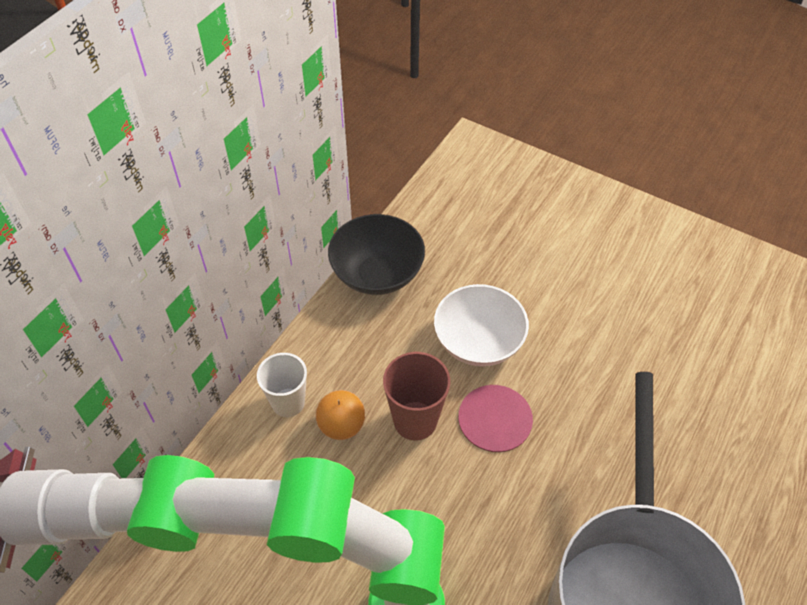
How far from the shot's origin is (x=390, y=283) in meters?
1.29

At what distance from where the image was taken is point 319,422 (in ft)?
3.65

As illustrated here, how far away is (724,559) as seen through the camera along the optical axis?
3.074ft

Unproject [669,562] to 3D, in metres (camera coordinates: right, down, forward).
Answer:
(0.331, 0.324, 1.042)

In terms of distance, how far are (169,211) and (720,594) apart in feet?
3.15

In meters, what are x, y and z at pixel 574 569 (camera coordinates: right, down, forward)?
(0.212, 0.331, 1.037)

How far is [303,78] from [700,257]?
2.483 feet

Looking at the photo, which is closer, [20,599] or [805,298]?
[805,298]

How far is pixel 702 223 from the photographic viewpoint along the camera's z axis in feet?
4.50

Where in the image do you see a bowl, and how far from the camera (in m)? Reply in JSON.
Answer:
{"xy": [481, 324], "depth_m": 1.249}

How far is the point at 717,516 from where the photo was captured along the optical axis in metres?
1.08

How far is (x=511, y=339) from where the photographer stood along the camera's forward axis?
48.11 inches

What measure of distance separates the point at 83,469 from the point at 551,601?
34.04 inches

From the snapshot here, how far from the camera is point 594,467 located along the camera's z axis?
1121 mm

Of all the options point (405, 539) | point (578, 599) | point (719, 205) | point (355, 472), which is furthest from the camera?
point (719, 205)

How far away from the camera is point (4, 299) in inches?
43.51

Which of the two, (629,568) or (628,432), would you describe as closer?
(629,568)

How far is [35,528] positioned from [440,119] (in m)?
1.99
